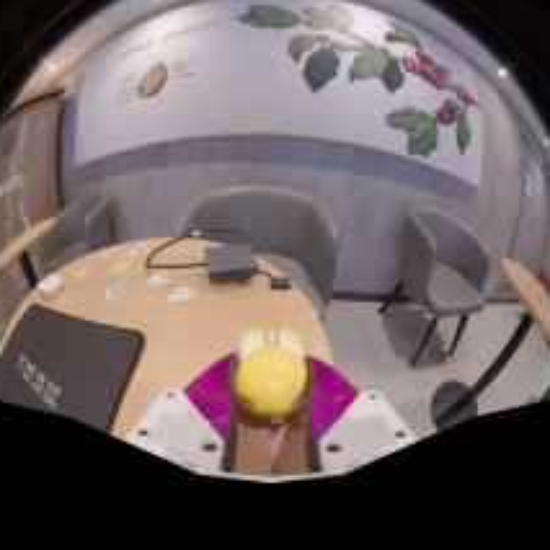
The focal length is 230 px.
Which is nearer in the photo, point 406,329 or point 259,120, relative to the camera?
point 259,120

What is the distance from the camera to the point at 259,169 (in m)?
1.155

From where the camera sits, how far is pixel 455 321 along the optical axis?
1.433 m

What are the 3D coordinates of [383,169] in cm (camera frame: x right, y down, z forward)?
(62.7, -61.2, 109.2)

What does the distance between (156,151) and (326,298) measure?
126.7 centimetres

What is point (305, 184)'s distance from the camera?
1.197 meters

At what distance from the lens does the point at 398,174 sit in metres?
1.097

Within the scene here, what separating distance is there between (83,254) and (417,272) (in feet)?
6.591

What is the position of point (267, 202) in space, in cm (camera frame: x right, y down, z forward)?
(-3.6, -34.1, 103.0)

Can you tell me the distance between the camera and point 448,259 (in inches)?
48.16

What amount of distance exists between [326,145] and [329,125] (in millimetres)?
124

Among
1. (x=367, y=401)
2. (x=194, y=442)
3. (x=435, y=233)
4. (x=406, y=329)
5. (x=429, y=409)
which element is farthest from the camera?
(x=406, y=329)

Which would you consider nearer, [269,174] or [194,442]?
[194,442]

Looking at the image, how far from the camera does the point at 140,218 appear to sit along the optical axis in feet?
4.402

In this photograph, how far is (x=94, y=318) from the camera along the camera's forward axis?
22.4 cm

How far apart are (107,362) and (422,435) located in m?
1.320

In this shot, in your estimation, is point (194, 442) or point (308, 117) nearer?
point (194, 442)

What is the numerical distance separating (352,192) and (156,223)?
50.13 inches

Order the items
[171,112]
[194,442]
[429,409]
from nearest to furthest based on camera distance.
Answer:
[194,442] < [429,409] < [171,112]

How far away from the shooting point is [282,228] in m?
1.060

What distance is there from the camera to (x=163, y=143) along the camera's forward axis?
1.042 meters

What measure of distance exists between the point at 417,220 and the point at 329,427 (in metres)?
1.216

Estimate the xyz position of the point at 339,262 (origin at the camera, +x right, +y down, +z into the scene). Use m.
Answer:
(0.433, -0.088, 1.475)
